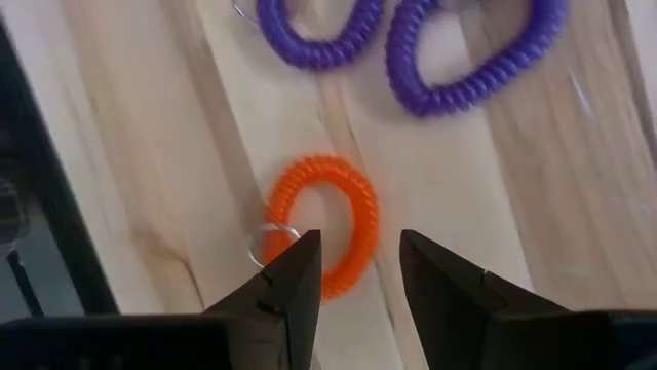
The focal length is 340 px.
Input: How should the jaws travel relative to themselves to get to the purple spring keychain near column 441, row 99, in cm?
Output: right: 2.5; up: 4.4; forward: 1.8
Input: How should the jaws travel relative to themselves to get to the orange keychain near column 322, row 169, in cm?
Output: left: 1.5; up: 1.8; forward: 2.4
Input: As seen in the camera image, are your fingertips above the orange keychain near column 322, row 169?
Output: no
